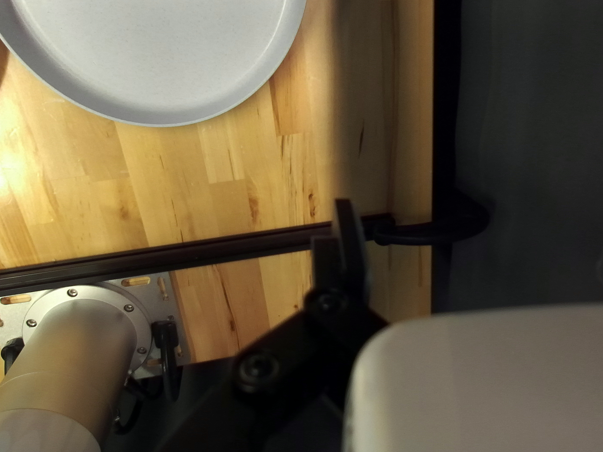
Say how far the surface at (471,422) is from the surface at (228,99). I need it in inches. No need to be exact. Approximately 14 inches.
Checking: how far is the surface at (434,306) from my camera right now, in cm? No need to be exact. That's 54 centimetres.
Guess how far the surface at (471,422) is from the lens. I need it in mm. The depth is 62 millimetres.
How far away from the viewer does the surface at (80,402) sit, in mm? It's roughly 335 millimetres from the lens.
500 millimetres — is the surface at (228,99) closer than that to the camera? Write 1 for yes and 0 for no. 1
